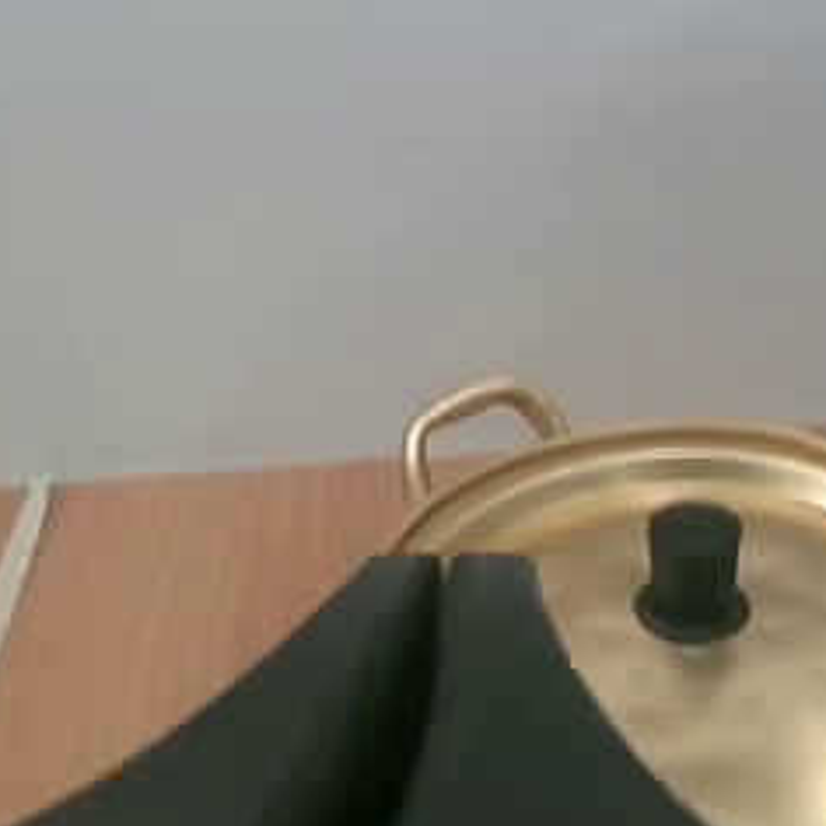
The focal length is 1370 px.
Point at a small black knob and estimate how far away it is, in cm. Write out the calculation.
Position in the image: (691, 600)
Opposite edges: (691, 502), (691, 642)
Size in pixels = 642 - 502 = 140 px
True size: about 3.3 cm
Distance = focal length * true size / size in pixels = 1370 * 3.3 / 140 = 32.3 cm
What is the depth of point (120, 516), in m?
0.508
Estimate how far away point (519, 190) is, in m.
0.498
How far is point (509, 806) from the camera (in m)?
0.072
